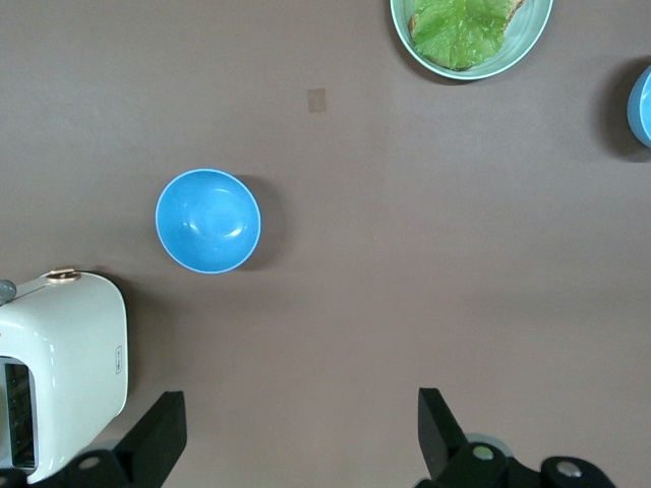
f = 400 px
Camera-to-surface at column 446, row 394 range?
Roughly 60.5 centimetres

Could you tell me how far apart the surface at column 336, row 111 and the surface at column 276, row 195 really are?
Roughly 14.0 centimetres

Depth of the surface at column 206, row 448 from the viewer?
Roughly 62.9 centimetres

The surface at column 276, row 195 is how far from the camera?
Roughly 54.9 centimetres

